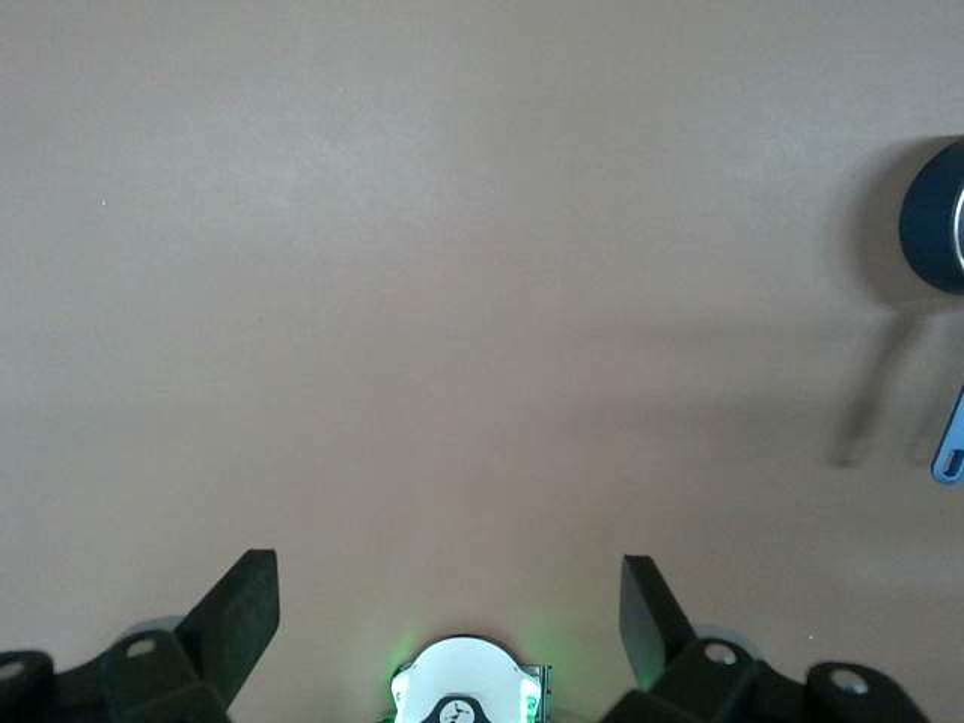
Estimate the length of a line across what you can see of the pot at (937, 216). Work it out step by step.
Real size ≈ 12.3 cm
Edges: (930, 158), (930, 285)
Apparent size = 285 - 158 = 127 px
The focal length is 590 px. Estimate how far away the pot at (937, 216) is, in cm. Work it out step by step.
Depth = focal length · real size / apparent size = 590 · 12.3 / 127 = 57.1 cm
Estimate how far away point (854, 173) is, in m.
0.585
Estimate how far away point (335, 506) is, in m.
0.694
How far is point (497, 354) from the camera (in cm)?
64.4
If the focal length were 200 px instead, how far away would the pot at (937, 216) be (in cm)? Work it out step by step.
Depth = focal length · real size / apparent size = 200 · 12.3 / 127 = 19.4 cm
